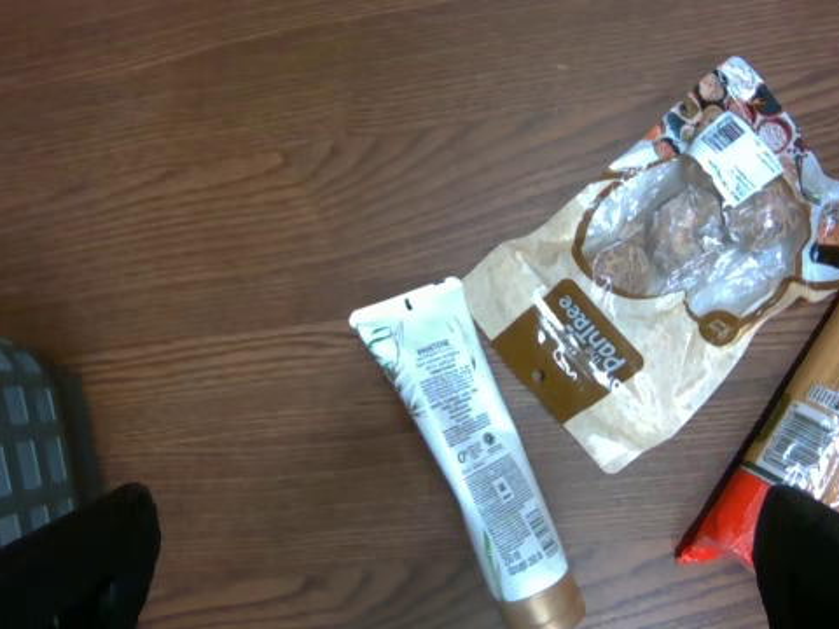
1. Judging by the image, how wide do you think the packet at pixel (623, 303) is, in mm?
133
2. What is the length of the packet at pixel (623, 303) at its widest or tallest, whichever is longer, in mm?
217
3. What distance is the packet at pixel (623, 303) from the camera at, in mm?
335
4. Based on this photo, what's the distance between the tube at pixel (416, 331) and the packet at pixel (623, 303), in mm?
124
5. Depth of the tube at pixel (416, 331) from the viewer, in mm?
345
